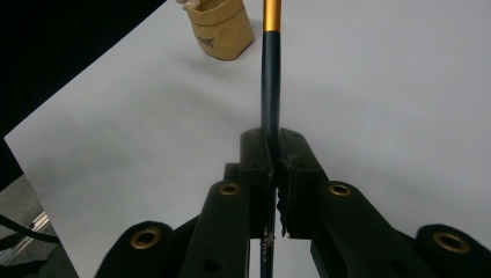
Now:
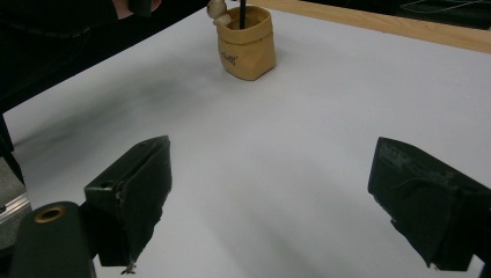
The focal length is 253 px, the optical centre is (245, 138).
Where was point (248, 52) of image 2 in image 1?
[223, 31]
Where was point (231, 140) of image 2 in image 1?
[222, 122]
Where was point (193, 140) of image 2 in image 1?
[187, 129]
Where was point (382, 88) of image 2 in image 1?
[363, 40]
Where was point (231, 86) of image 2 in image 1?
[214, 69]
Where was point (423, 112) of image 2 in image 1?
[406, 57]
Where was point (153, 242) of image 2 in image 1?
hidden
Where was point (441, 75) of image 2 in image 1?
[421, 15]
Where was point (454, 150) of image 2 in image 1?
[440, 89]
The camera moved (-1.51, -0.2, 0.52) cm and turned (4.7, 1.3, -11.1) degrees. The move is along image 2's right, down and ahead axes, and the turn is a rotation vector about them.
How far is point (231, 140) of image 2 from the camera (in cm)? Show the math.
Match in image 1: (222, 122)
Lens distortion: small
Without the rotation = (222, 122) rotated by (-4.7, -1.3, 11.1) degrees = (218, 138)
Shift in x = 218 - 231 = -13 px
Pixels from centre = 218 - 245 = -27 px
Depth = (focal length × move right - pixels from centre × move ahead) / shift = (253 × (-1.51) - (-27) × 0.52) / (-13) = (-382.03 - (-14.04)) / (-13) = -367.99 / (-13) = 28.3 cm
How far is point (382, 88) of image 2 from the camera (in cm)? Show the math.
Match in image 1: (363, 40)
Lens distortion: small
Without the rotation = (363, 40) rotated by (-4.7, -1.3, 11.1) degrees = (367, 87)
Shift in x = 367 - 382 = -15 px
Pixels from centre = 367 - 245 = 122 px
Depth = (focal length × move right - pixels from centre × move ahead) / shift = (253 × (-1.51) - 122 × 0.52) / (-15) = (-382.03 - 63.44) / (-15) = -445.47 / (-15) = 29.7 cm
